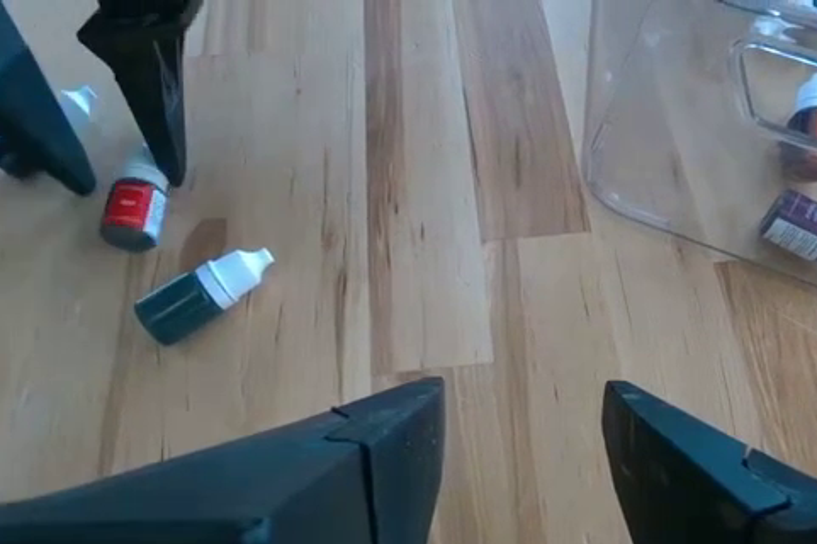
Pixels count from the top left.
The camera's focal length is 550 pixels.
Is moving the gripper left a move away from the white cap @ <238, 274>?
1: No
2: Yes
1
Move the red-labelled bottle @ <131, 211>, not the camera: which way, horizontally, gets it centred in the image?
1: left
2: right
2
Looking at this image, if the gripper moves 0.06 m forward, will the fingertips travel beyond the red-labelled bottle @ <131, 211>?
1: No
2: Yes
1
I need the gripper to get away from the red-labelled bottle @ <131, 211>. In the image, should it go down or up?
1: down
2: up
1
